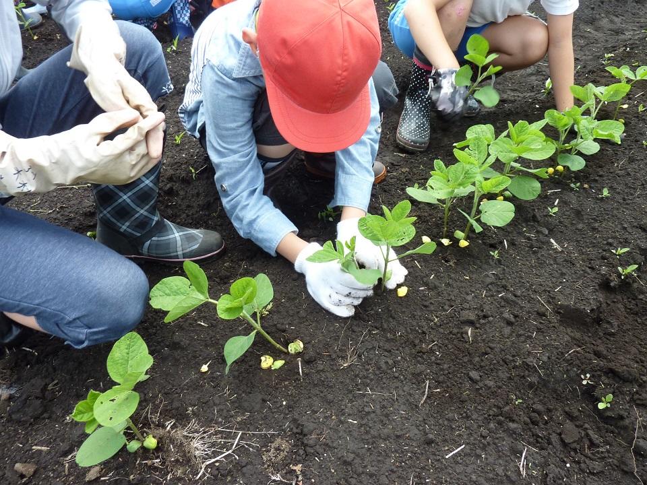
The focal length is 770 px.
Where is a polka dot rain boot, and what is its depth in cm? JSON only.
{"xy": [416, 112], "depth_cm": 161.3}
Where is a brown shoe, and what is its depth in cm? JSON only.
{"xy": [328, 166], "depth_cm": 149.1}
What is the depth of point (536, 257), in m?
1.33
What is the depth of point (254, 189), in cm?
131.1
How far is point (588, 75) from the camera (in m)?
1.77
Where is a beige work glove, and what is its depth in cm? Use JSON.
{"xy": [112, 73], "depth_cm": 119.0}
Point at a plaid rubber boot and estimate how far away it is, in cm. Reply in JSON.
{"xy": [147, 225], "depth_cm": 135.4}
